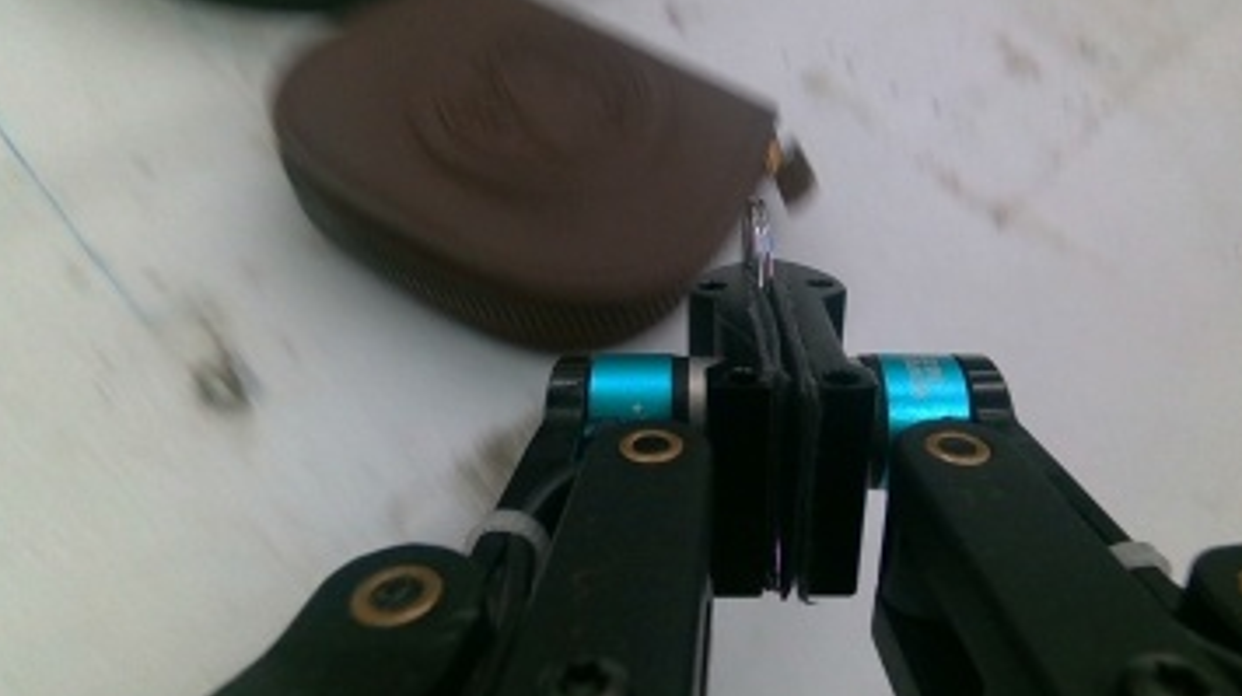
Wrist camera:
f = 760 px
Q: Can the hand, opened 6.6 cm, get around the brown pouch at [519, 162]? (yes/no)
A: no
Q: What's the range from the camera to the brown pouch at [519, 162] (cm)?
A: 16.4 cm
